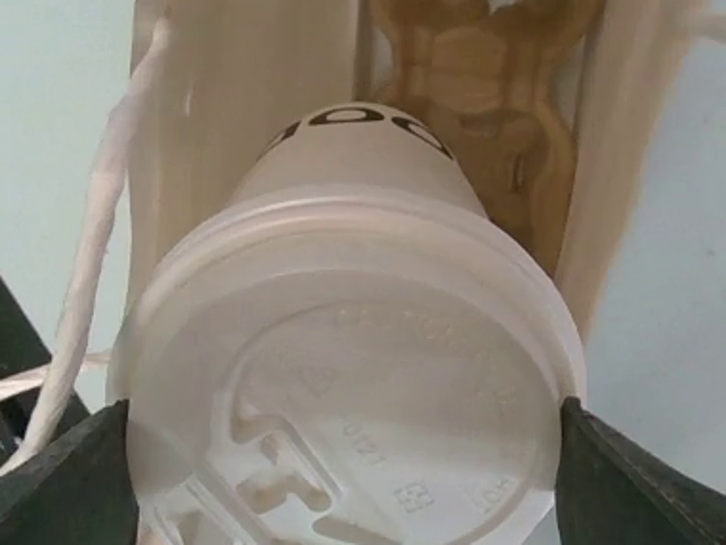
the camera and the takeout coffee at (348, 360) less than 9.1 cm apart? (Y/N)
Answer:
N
